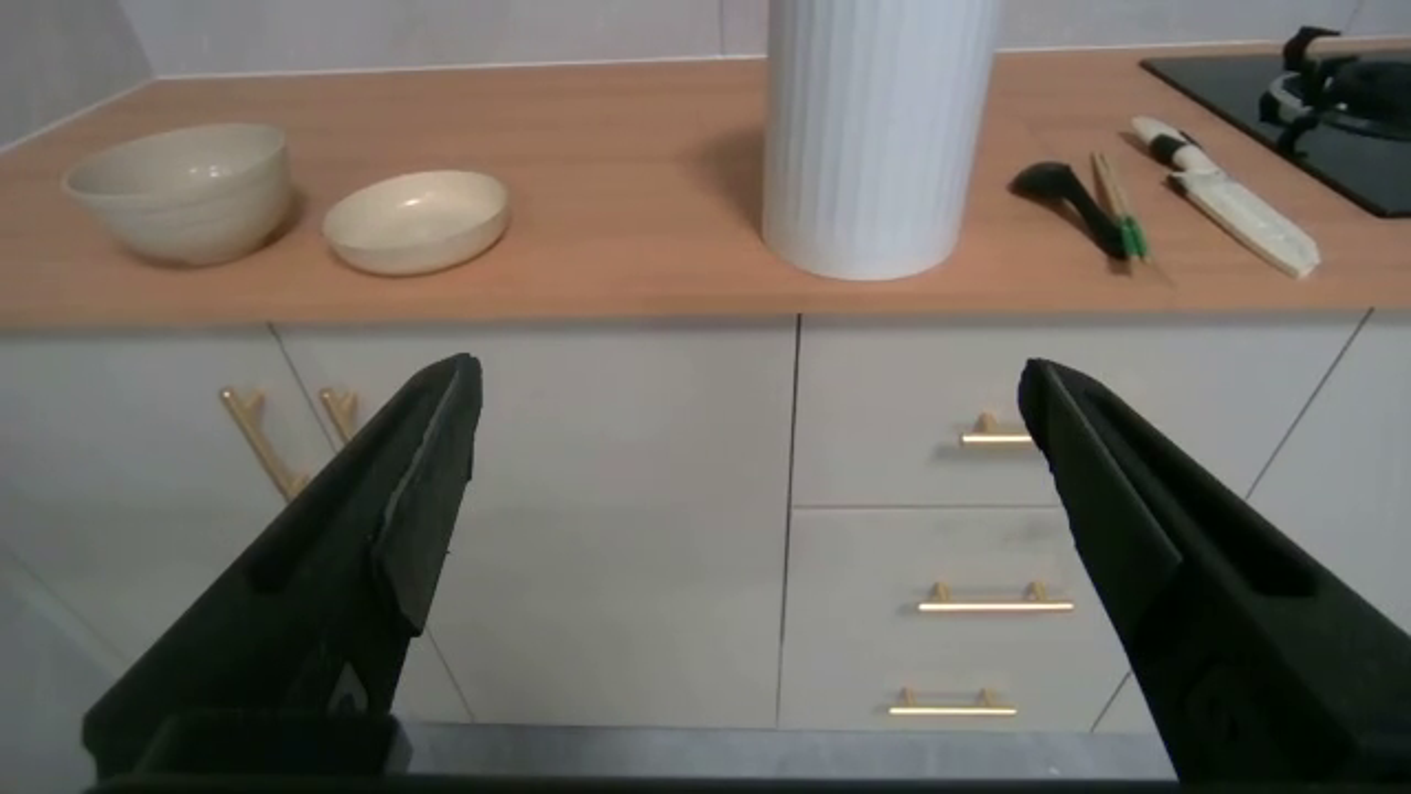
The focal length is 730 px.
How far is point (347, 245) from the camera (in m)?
0.49
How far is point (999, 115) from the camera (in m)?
0.72
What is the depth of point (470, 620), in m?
0.79
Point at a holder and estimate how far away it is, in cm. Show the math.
Location: (878, 133)
Endpoints: (767, 134), (978, 142)
Span in the image = √((978 - 767)² + (142 - 134)²) = 211 px
Real span ≈ 13.1 cm
Depth = focal length × real span / span in the image = 730 × 13.1 / 211 = 45.3 cm
